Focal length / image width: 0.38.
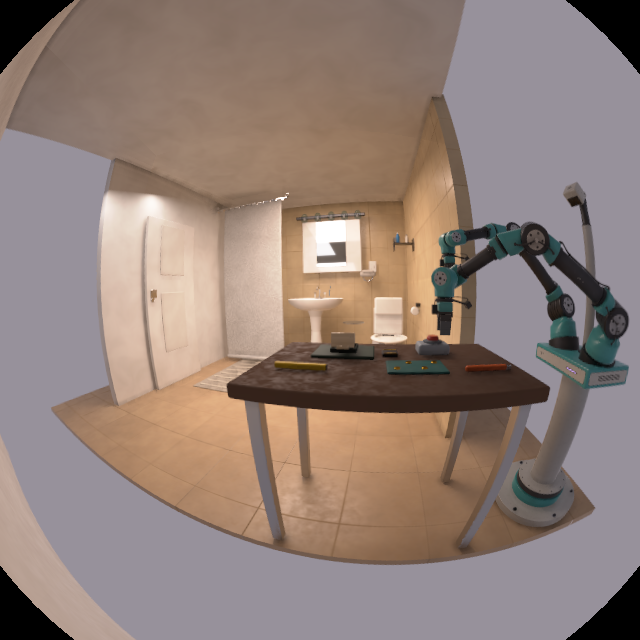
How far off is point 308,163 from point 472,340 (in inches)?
101.81

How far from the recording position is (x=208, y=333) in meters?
3.50

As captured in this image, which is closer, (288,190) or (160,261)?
(160,261)

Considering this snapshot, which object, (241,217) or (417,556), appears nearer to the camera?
(417,556)

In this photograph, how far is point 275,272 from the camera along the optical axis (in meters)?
3.41

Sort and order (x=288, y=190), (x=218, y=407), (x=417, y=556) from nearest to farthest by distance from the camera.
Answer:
(x=417, y=556) < (x=218, y=407) < (x=288, y=190)

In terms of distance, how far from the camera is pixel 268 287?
136.27 inches

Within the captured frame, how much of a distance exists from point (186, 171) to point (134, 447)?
2978 millimetres

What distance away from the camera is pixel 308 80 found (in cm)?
114.2

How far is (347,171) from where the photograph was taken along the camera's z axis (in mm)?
2737

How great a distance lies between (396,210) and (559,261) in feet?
12.17

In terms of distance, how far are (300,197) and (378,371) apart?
3684 millimetres

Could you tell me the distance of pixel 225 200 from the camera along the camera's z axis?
3.48 m

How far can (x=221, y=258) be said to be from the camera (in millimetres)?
3785

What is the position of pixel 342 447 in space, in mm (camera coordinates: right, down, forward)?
(157, 892, 1537)

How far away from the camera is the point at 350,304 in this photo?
4.15m

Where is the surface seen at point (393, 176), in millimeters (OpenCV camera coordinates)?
(998, -1948, 2801)

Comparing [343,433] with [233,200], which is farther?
[233,200]

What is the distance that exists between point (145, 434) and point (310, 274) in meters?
3.50

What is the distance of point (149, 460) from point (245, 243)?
3.12 m

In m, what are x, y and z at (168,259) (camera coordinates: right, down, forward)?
(-1.849, -0.739, 2.508)

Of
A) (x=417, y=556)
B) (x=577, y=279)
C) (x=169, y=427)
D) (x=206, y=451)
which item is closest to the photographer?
(x=577, y=279)

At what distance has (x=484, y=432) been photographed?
145.3 cm
